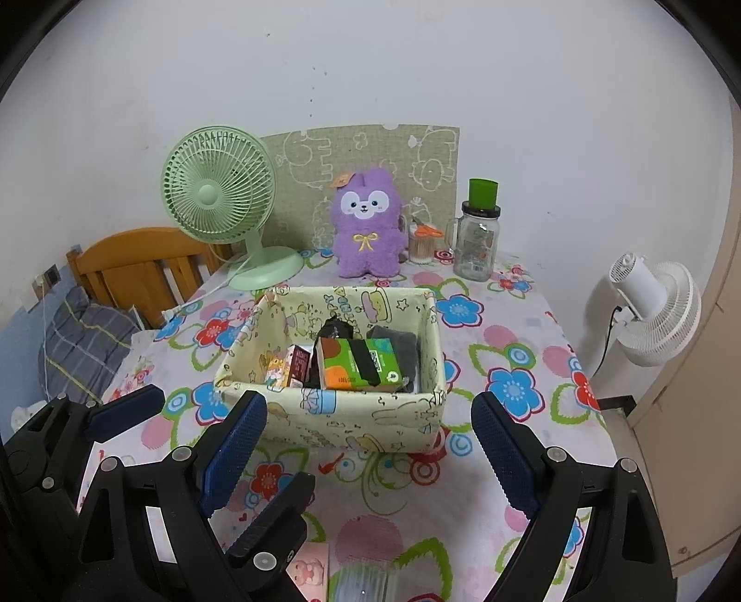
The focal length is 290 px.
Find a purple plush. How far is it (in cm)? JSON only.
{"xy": [368, 222], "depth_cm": 49.9}
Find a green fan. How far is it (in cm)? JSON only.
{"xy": [222, 198], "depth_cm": 38.1}
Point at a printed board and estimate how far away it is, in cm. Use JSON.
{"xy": [371, 157], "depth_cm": 52.6}
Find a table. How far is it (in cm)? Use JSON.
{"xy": [479, 509], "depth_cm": 20.3}
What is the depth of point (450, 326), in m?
0.41
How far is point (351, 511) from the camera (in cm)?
21.4
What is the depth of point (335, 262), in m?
0.60
